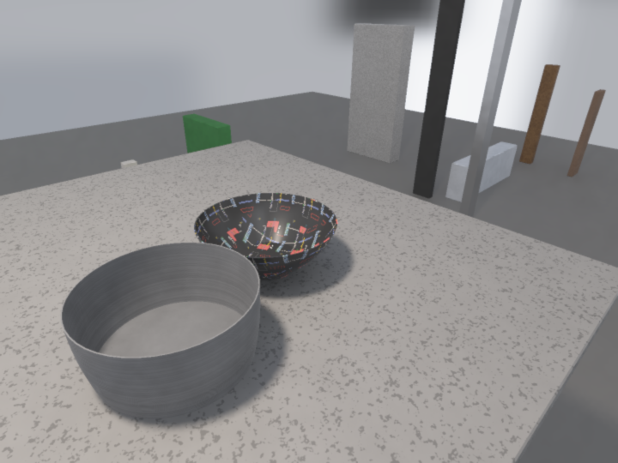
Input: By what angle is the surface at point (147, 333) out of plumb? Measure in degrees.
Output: 90°
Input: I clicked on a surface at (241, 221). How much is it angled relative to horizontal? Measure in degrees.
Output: 51°
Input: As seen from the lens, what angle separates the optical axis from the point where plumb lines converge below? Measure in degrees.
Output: 62°
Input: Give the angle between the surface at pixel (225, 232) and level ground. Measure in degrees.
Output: 49°
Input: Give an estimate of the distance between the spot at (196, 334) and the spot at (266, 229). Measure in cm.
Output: 24.9 centimeters
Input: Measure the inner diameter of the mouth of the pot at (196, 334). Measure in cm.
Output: 19.7 centimeters
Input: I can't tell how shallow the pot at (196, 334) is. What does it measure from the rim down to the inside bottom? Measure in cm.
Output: 8.7 centimeters
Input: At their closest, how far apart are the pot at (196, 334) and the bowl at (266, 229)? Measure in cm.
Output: 0.8 centimeters
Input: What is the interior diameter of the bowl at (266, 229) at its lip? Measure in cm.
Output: 21.0 centimeters
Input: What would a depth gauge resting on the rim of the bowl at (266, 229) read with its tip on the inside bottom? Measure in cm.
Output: 6.9 centimeters
